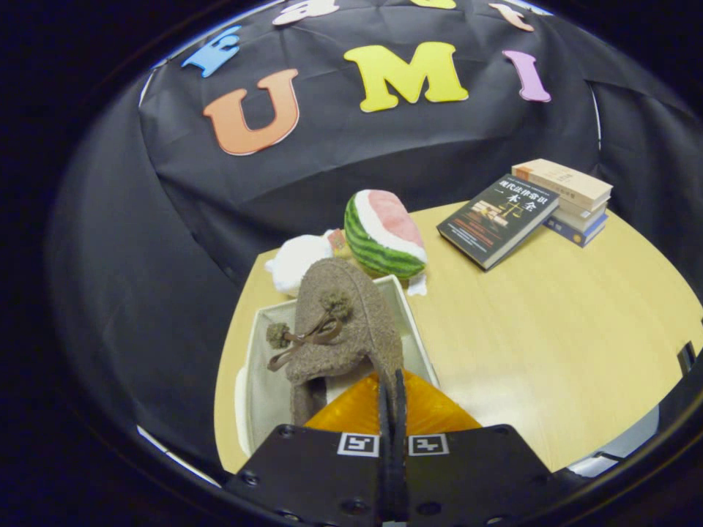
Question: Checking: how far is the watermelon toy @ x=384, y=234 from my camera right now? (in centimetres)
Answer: 42.1 centimetres.

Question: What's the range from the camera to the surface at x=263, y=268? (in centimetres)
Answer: 73.2 centimetres.

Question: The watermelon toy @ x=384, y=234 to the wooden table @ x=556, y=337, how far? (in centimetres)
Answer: 36.5 centimetres.

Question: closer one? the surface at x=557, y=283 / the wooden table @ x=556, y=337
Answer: The wooden table @ x=556, y=337.

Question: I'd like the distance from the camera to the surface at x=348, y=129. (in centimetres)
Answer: 59.4 centimetres.

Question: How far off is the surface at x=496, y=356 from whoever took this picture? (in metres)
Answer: 0.274 metres.

